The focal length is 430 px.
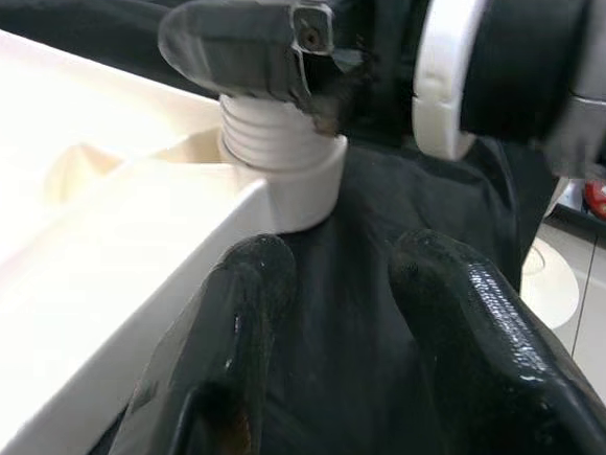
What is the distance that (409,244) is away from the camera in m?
0.09

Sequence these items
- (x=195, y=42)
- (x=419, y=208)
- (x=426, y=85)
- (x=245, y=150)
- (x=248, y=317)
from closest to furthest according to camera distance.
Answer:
(x=248, y=317), (x=426, y=85), (x=195, y=42), (x=245, y=150), (x=419, y=208)

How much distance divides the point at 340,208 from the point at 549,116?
12.0 centimetres

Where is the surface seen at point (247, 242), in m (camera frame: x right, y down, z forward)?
(-0.013, 0.003, 0.097)

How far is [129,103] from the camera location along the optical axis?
0.694ft

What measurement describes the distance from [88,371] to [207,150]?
116 mm

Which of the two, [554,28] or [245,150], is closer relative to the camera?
[554,28]

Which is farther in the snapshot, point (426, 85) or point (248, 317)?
point (426, 85)

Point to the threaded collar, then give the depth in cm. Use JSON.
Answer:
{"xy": [280, 144], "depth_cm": 15.7}

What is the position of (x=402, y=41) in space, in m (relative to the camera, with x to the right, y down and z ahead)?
(0.023, -0.043, 0.097)

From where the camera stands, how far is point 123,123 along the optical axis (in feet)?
0.71

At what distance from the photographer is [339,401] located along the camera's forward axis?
5.68 inches

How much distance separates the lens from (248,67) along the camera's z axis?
0.12 meters

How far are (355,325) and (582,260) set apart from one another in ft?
3.18

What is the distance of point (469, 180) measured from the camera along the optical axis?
0.22 metres

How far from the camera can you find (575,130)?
0.309 ft

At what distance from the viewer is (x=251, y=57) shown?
11.8 cm

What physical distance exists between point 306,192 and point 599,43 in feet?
0.36
